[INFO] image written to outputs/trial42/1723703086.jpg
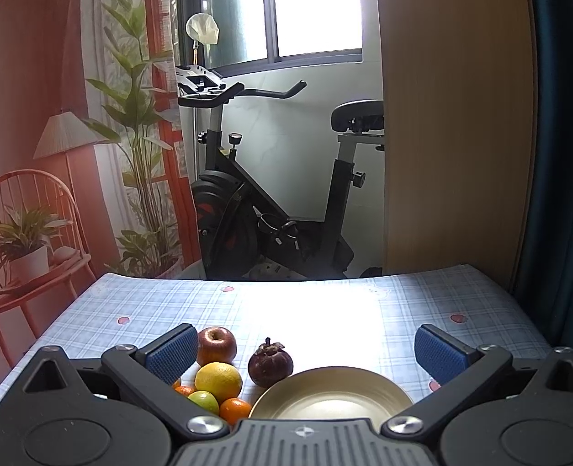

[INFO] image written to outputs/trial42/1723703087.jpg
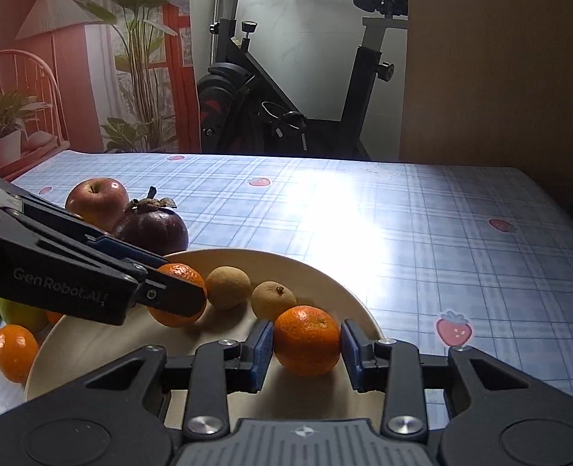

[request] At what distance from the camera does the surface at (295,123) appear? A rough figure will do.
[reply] 89 cm
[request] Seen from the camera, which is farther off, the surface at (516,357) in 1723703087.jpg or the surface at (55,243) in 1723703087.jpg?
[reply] The surface at (516,357) in 1723703087.jpg
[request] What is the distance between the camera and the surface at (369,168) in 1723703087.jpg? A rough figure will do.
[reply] 42 cm
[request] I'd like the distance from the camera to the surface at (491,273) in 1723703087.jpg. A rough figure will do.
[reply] 24 cm
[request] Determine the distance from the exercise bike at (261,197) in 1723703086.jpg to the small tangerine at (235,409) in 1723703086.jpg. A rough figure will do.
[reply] 100 cm
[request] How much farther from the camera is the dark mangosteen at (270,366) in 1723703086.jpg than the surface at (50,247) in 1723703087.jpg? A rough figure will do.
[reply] 31 cm
